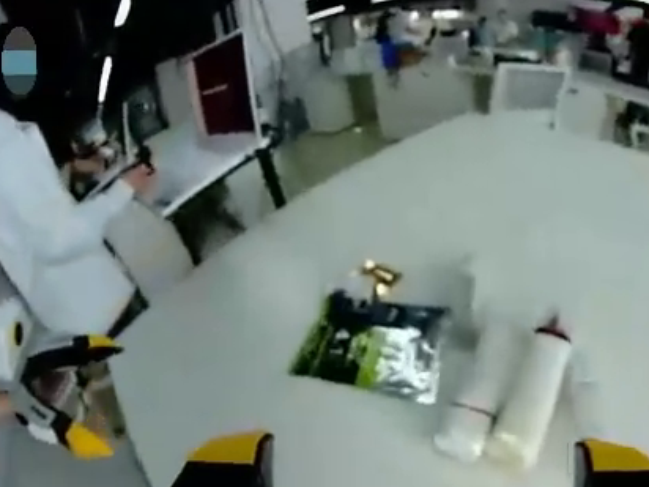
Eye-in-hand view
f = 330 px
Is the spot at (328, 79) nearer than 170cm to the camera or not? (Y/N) N
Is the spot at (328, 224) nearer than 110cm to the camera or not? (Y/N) Y
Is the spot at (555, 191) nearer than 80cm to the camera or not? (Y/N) Y
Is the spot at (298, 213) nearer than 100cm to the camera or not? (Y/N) Y
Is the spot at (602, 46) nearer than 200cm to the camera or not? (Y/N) N
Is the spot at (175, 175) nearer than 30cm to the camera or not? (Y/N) N
